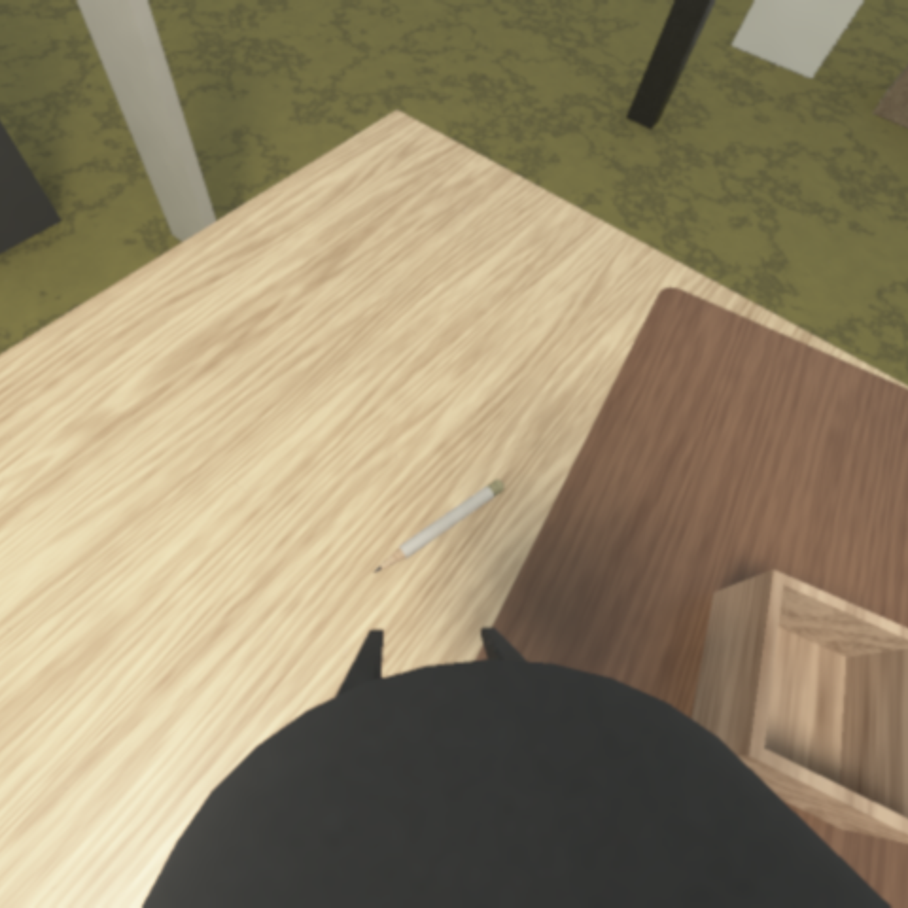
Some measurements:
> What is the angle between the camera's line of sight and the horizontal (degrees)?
61
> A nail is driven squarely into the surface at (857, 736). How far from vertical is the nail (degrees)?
90
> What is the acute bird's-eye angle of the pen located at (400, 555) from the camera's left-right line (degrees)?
39
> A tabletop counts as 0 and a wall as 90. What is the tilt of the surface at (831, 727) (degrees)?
1
